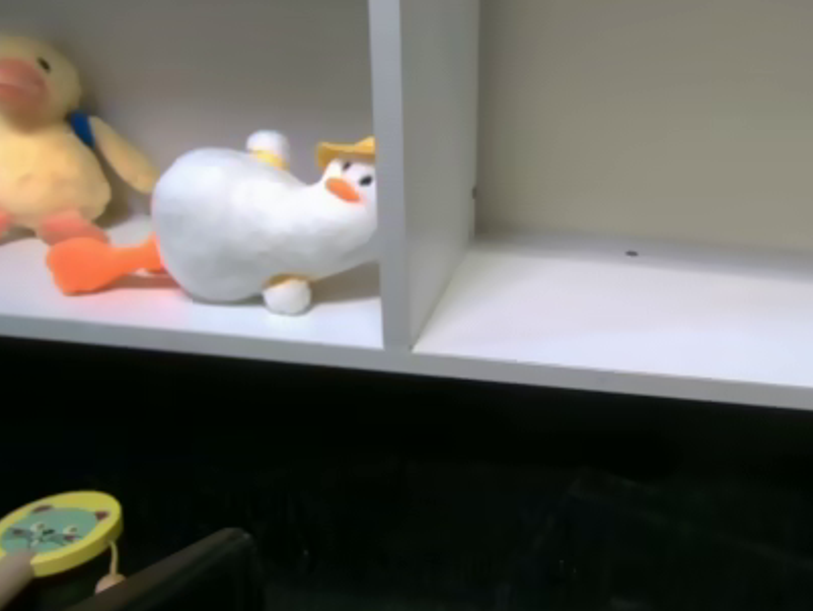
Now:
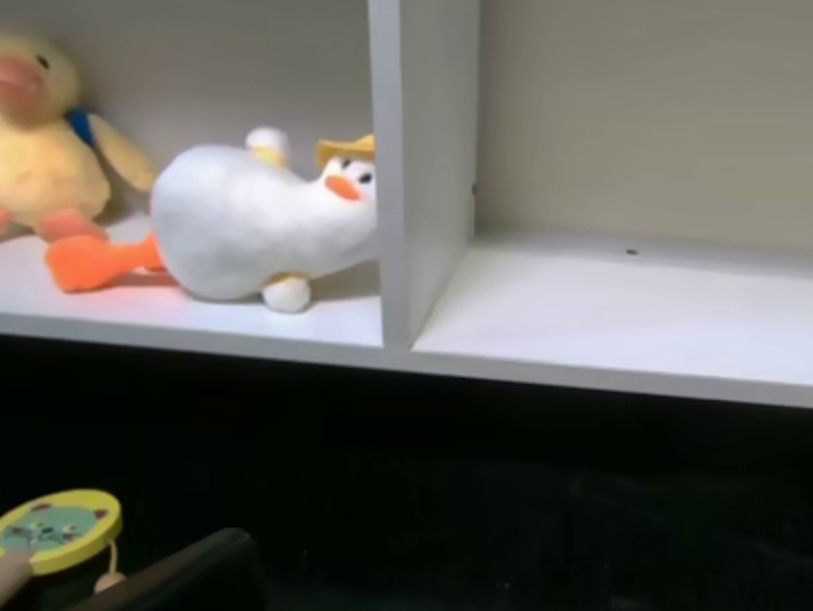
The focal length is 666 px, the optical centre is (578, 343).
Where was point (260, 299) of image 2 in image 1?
[261, 301]
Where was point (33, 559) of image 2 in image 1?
[34, 560]
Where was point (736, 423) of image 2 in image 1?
[736, 424]
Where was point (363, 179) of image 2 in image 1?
[364, 182]
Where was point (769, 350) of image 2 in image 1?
[768, 351]
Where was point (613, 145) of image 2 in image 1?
[612, 147]
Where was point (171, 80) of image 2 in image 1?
[172, 83]
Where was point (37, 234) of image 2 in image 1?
[38, 236]
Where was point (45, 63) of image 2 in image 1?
[46, 66]
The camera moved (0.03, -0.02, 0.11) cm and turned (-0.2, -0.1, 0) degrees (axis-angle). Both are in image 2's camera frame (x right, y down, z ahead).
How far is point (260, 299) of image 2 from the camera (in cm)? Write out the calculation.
Match in image 1: (261, 301)
Lens distortion: small
Corrected for the turn = (261, 301) rotated by (0.2, 0.1, 0) degrees = (262, 299)
Parallax in x = 262 - 260 = 2 px, too small to triangulate
Estimated depth ≈ 33.9 cm
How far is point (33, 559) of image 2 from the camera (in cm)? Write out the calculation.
Match in image 1: (34, 560)
Lens distortion: small
Corrected for the turn = (34, 560) rotated by (0.2, 0.1, 0) degrees = (37, 557)
Parallax in x = 37 - 33 = 4 px, too small to triangulate
Estimated depth ≈ 27.9 cm
